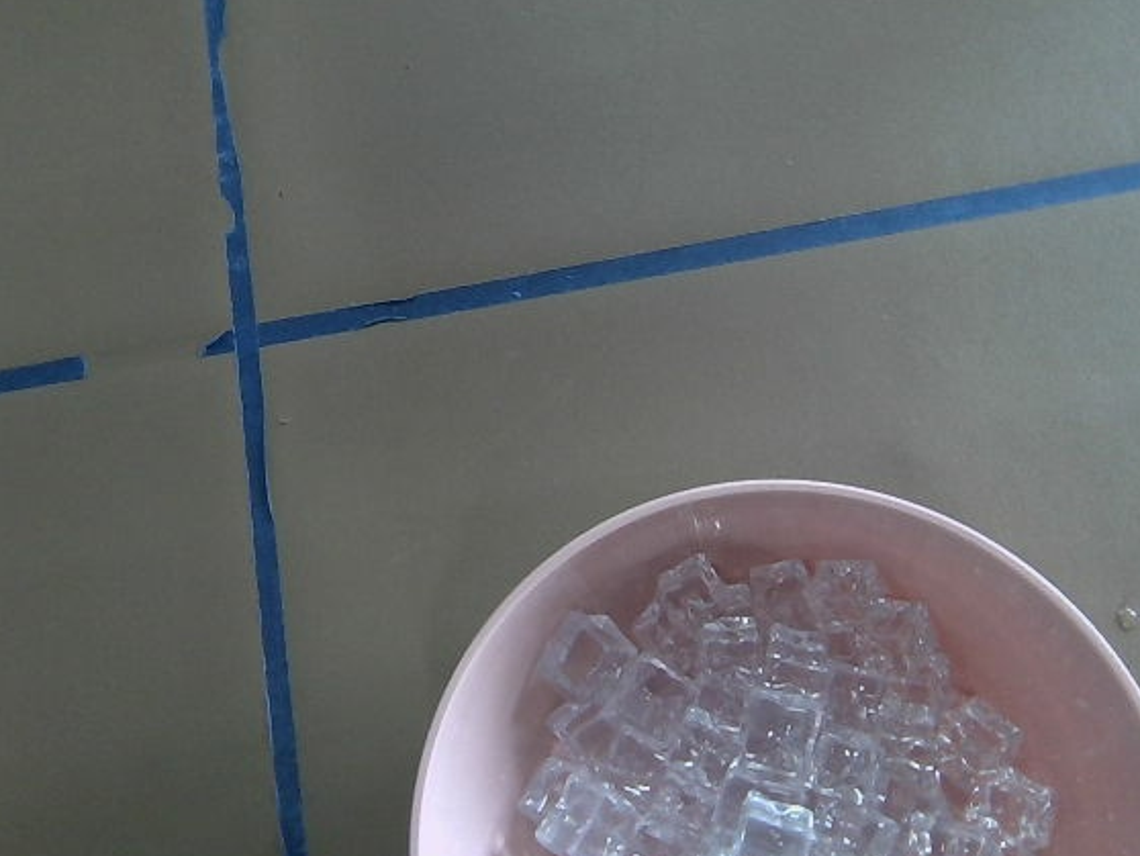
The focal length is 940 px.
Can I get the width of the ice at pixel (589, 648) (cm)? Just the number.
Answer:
2.5
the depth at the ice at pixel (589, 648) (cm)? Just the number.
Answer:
31.6
